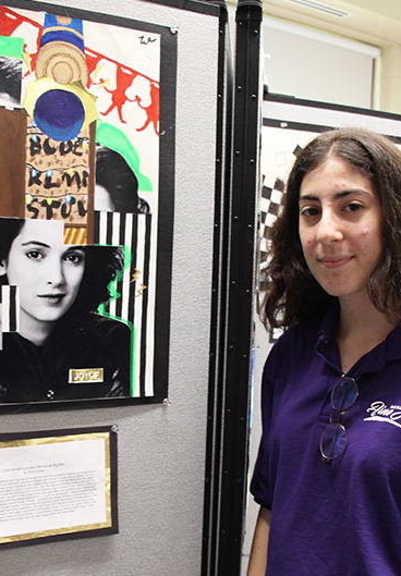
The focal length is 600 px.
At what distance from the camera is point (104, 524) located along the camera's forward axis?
97 cm

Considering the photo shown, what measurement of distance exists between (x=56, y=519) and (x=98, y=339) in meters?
0.30

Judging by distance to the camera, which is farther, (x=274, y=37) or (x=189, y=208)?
(x=274, y=37)

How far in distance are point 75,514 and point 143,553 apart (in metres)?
0.15

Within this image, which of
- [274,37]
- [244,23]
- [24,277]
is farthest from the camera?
[274,37]

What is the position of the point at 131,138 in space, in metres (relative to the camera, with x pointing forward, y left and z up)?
(0.98, 0.11, 0.24)

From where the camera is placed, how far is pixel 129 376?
99 cm

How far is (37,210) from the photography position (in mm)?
921

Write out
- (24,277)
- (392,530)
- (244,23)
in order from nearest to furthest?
1. (392,530)
2. (24,277)
3. (244,23)

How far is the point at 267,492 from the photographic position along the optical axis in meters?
0.99

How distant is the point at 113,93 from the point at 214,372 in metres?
0.49

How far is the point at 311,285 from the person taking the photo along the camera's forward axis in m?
1.05

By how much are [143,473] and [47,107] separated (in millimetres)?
607

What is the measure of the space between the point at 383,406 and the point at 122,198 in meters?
0.51

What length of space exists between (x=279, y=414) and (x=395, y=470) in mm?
227

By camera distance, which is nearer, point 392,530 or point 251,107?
point 392,530

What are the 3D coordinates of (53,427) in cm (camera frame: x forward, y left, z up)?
(94, 24, -22)

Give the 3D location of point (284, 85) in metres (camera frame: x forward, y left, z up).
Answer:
(3.52, -0.47, 1.13)

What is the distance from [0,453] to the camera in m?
0.91

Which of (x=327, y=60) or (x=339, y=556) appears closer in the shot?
(x=339, y=556)

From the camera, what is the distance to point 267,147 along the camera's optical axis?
4.75ft

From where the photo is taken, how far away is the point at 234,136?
108 cm

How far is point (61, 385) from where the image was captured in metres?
0.95
